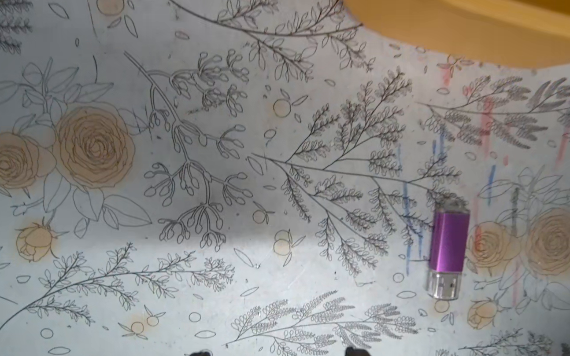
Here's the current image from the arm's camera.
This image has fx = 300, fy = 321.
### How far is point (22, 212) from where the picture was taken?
14.2cm

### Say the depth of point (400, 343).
17.2cm

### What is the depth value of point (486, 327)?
17.7cm

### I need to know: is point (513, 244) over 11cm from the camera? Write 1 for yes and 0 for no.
1

